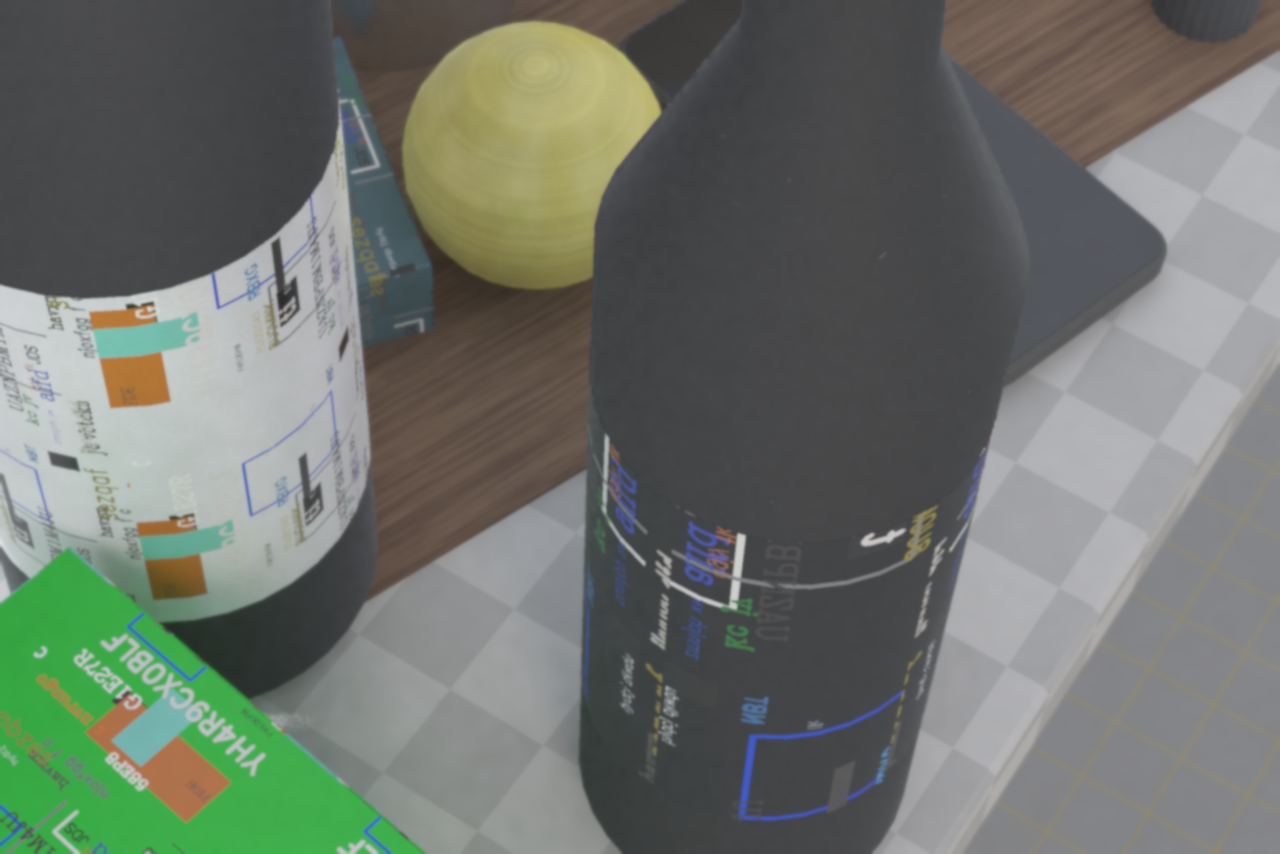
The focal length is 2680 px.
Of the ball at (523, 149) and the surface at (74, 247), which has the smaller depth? surface at (74, 247)
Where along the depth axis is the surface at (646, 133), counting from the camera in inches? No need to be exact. 18
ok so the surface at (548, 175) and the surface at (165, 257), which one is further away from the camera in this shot surface at (548, 175)
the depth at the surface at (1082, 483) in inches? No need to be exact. 26
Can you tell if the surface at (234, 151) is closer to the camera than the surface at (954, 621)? Yes.
